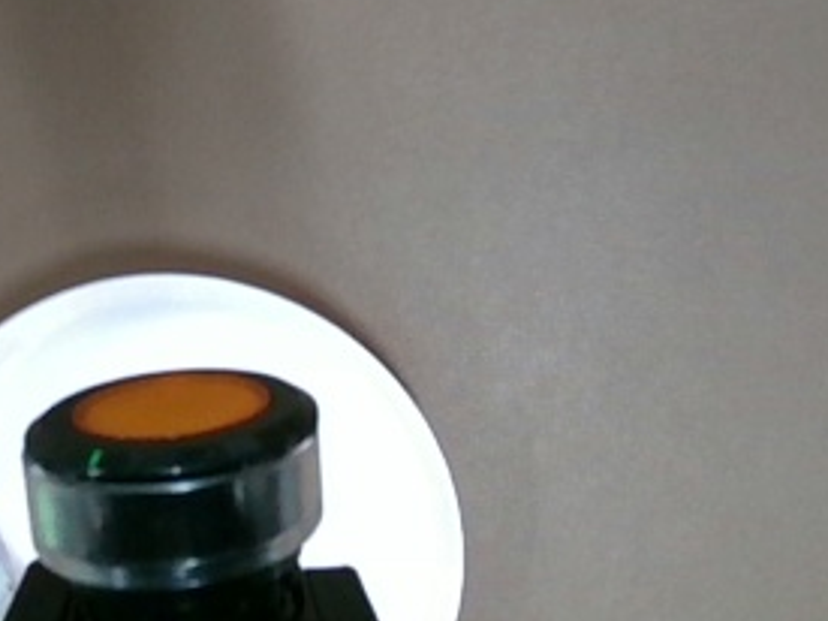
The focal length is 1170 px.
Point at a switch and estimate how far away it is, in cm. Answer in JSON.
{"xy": [173, 468], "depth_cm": 12.9}
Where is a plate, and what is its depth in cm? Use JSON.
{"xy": [404, 480], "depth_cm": 37.0}
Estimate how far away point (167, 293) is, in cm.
36.5
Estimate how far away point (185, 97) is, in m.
0.369
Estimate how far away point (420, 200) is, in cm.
37.0
